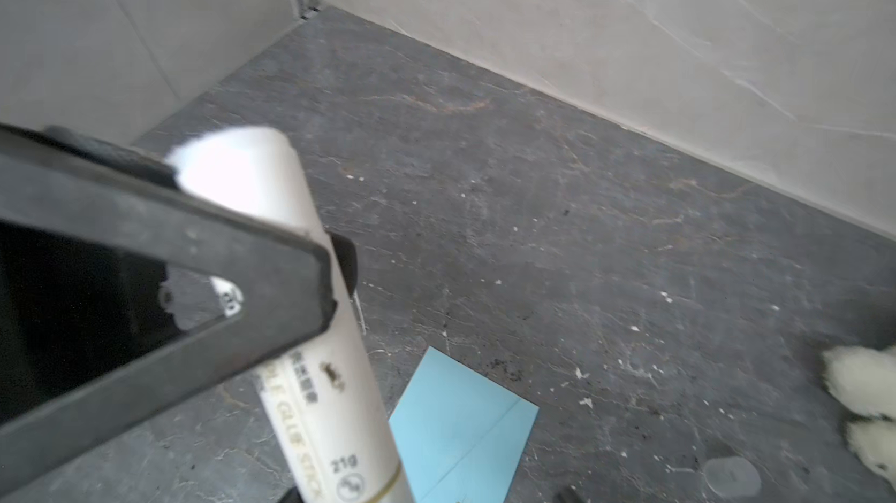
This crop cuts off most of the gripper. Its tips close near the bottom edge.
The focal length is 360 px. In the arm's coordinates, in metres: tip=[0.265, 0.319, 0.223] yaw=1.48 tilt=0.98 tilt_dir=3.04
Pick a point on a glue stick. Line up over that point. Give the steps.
Glue stick: at (325, 399)
Spot straight below the gripper: (428, 502)
Error right in the picture ≈ -0.022 m
Error up in the picture ≈ 0.017 m
Picture right, in the arm's axes = (cos(yaw), sin(yaw)) = (cos(1.48), sin(1.48)) = (0.091, 0.996)
Picture up, in the arm's axes = (-sin(yaw), cos(yaw)) = (-0.996, 0.091)
Move = error right × picture right + error up × picture up = -0.022 × (0.091, 0.996) + 0.017 × (-0.996, 0.091) = (-0.019, -0.020) m
New position = tip + move = (0.265, 0.319) + (-0.019, -0.020) = (0.246, 0.299) m
Length of the move = √((-0.019)² + (-0.020)²) = 0.028 m
Lined up already (within 0.02 m)? 0.028 ≥ 0.02, so no
